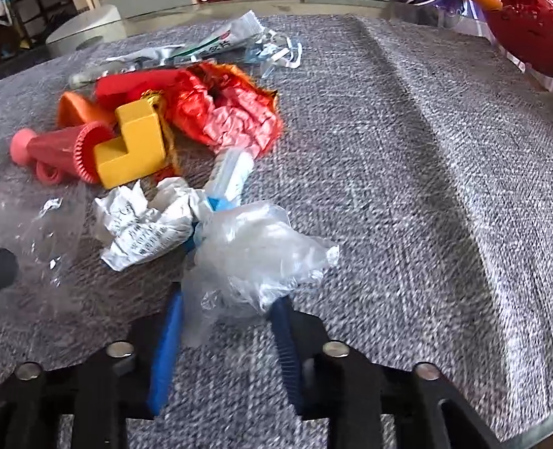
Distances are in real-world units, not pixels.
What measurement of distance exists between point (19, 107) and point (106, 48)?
0.125 meters

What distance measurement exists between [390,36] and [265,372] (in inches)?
12.97

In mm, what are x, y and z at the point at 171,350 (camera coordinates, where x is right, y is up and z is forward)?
(-30, -38, 83)

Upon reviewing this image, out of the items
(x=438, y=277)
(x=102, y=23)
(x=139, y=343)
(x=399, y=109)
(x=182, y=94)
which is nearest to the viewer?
(x=139, y=343)

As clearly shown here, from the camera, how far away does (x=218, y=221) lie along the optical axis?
11.0cm

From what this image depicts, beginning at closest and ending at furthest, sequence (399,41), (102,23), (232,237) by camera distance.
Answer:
1. (232,237)
2. (399,41)
3. (102,23)

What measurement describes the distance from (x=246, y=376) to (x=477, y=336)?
103 mm

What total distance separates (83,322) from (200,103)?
0.129 meters

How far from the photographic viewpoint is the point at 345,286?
13.2 centimetres

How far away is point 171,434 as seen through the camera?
0.096 meters

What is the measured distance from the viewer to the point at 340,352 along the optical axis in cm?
7.9

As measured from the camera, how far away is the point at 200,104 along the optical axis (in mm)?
158

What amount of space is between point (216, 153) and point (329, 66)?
140mm

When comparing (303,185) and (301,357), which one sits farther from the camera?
(303,185)

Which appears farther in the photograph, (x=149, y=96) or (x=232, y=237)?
(x=149, y=96)

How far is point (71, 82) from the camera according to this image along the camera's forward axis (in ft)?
0.751

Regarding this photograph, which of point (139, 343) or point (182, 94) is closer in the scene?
point (139, 343)

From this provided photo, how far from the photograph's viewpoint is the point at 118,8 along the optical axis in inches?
42.42

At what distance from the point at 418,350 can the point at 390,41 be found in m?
0.285

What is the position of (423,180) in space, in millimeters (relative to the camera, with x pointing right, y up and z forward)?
(85, 24, 163)

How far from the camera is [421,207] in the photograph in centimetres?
15.4

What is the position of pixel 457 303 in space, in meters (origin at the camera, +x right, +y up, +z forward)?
(0.085, -0.036, 0.124)

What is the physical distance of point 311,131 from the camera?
0.613 ft
